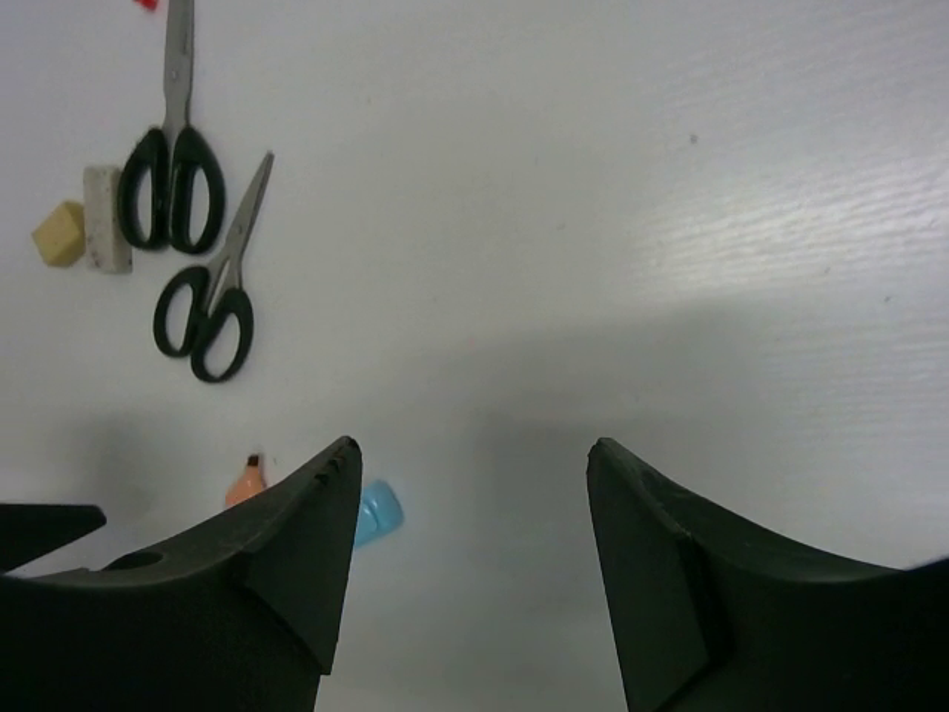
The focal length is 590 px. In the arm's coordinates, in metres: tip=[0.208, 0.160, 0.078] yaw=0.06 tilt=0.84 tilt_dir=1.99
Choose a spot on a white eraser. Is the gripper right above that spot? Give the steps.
White eraser: at (107, 248)
Where the gripper would land: (561, 403)
Gap right in the picture ≈ -0.233 m
Gap up in the picture ≈ 0.073 m
Picture right, in the arm's axes = (cos(yaw), sin(yaw)) = (cos(0.06), sin(0.06)) = (0.998, 0.060)
Picture up, in the arm's axes = (-sin(yaw), cos(yaw)) = (-0.060, 0.998)
Move = gap right × picture right + gap up × picture up = -0.233 × (0.998, 0.060) + 0.073 × (-0.060, 0.998) = (-0.237, 0.059) m
Goal = tip + move = (0.208, 0.160) + (-0.237, 0.059) = (-0.029, 0.219) m
Length of the move = √((-0.237)² + 0.059²) = 0.244 m
Lined up (within 0.02 m)? 0.244 ≥ 0.02, so no
